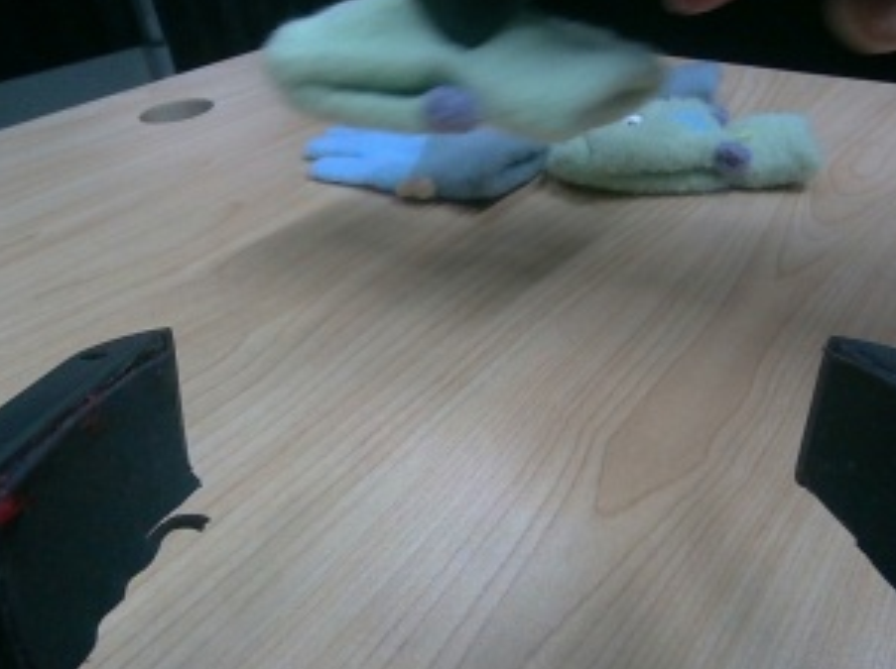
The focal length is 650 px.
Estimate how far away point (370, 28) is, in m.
0.19
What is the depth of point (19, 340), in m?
0.23
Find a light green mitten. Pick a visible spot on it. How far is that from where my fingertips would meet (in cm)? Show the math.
Where the fingertips would meet: at (490, 373), depth ≈ 11.2 cm
Light green mitten: at (671, 150), depth ≈ 27.1 cm
Ahead = object depth − fingertip depth = 27.1 − 11.2 = 15.9 cm
Right of the fingertips ≈ 9.2 cm
Down from the fingertips ≈ -8.5 cm
Distance = √(ahead² + right² + down²) = √(15.9² + 9.2² + (-8.5)²) = 20.2 cm
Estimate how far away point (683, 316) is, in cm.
21.3
